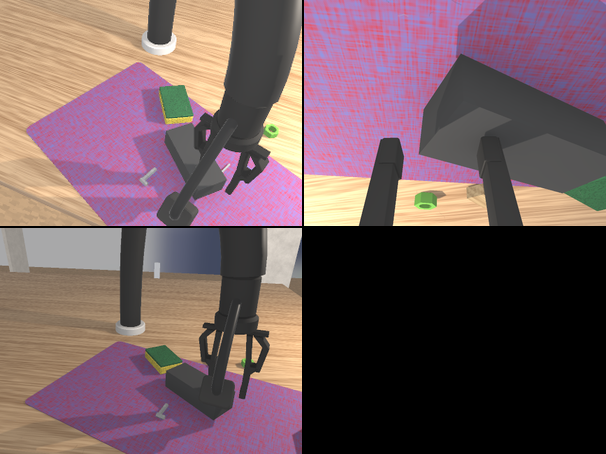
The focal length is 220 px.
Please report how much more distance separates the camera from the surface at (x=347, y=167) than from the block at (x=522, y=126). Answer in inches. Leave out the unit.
4.4
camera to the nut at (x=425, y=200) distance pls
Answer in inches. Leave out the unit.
10.9
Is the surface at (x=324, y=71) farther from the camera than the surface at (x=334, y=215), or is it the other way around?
surface at (x=334, y=215)
